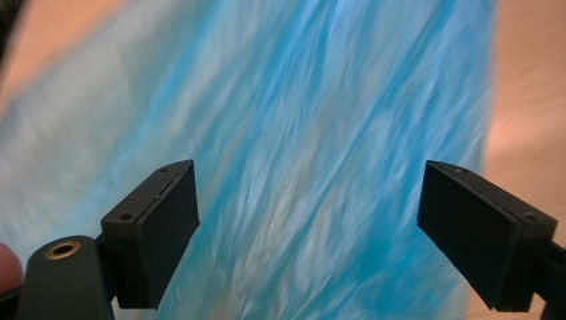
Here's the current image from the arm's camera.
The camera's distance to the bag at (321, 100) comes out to 16.9 centimeters.
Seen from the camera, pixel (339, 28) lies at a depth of 19.4 centimeters.
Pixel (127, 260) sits 6.4 centimeters from the camera.
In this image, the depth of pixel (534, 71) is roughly 17.5 centimeters.
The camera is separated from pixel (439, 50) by 18.5 centimeters.
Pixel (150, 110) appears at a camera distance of 16.9 centimeters.
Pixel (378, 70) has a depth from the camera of 17.8 centimeters.
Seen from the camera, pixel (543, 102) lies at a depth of 16.4 centimeters.
